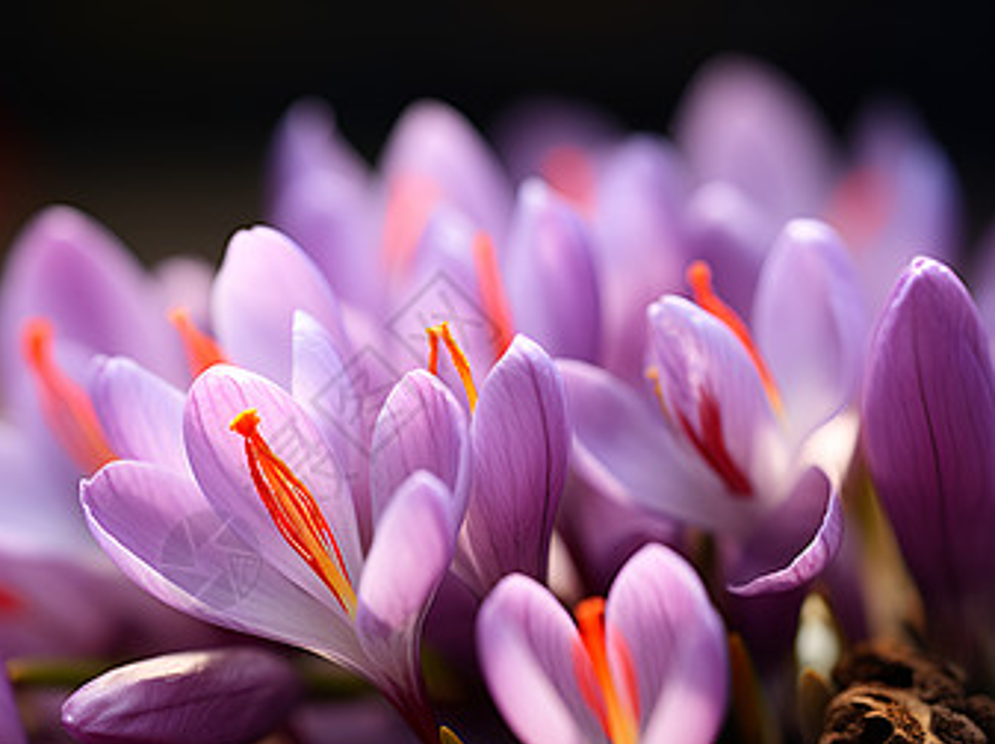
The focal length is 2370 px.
The distance from the camera to the veined petal seen at (x=208, y=562) comes out to 25.8 cm.
The segment joining the veined petal seen at (x=208, y=562) and the orange stigma thread seen at (x=293, y=512) has a length of 1.2 cm.
The orange stigma thread seen at (x=293, y=512) appears at a camera distance of 25.3 cm.
Relative to the camera, the saffron crocus flower seen at (x=281, y=535) sits at a depth of 25.6 cm.
The spot at pixel (x=713, y=547) has a depth from the camera of 28.1 cm.
From the lens, the spot at pixel (x=405, y=214) is about 32.6 cm away.
